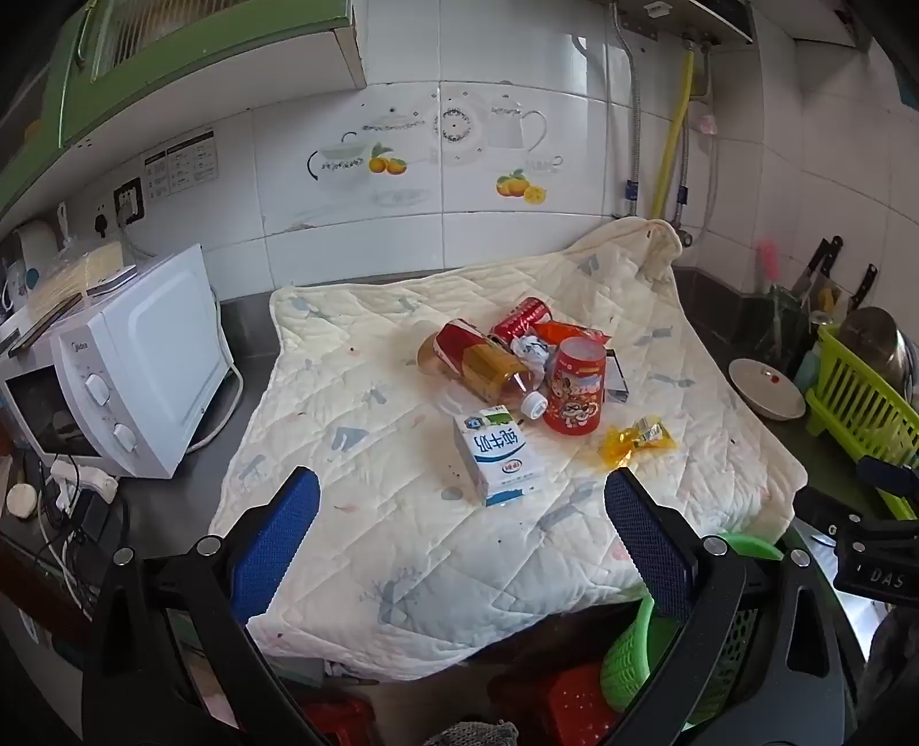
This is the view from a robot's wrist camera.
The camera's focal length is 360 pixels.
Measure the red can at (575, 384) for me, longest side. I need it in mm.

I make the red can at (575, 384) about 117 millimetres.

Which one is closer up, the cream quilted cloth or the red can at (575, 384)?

The cream quilted cloth is closest.

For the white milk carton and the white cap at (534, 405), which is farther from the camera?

The white cap, I'd say.

